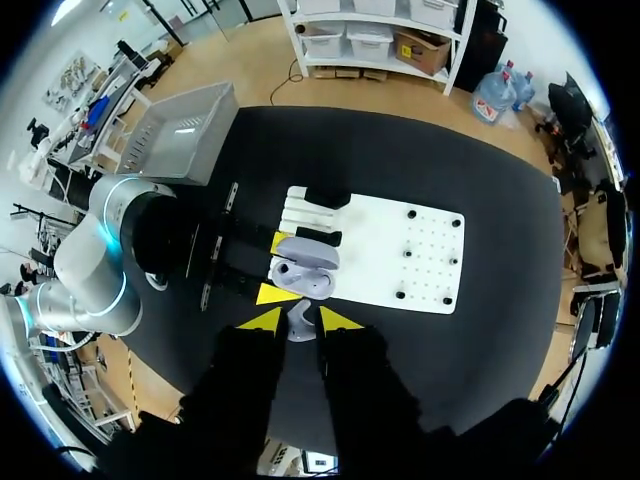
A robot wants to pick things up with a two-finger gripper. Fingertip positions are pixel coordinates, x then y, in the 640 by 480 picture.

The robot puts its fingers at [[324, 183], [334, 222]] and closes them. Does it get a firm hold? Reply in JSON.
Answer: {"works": true}

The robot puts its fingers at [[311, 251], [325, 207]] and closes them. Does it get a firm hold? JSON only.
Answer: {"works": false, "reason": "finger_hits_object"}

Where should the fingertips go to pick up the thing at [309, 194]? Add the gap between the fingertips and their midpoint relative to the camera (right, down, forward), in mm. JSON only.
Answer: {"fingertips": [[325, 216], [330, 187]], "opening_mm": 47, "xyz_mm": [31, -48, 315]}

